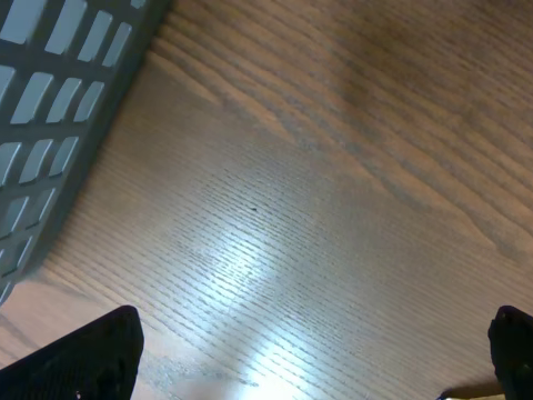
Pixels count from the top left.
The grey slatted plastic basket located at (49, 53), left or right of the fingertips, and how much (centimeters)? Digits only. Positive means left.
11.2
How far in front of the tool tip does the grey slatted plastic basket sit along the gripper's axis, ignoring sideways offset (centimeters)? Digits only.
9.4
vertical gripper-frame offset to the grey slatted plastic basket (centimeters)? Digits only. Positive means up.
6.2
